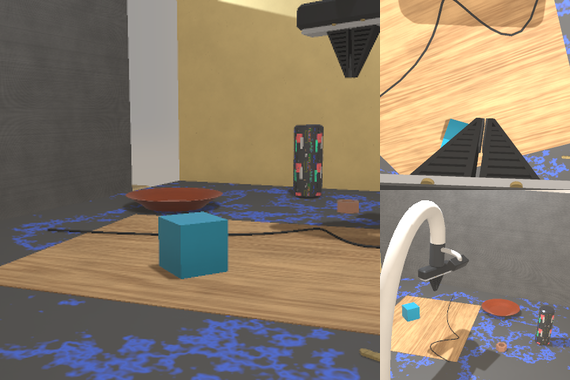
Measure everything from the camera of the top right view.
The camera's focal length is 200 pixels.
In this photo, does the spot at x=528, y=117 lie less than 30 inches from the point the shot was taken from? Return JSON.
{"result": true}
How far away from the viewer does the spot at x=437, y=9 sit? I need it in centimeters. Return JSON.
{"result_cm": 28.7}
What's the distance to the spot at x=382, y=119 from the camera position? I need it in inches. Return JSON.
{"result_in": 16.2}
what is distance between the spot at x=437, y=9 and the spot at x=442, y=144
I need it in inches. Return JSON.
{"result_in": 8.4}
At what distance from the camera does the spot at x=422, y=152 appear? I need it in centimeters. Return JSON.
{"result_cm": 44.9}
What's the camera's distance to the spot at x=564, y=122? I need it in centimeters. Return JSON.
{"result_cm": 36.4}
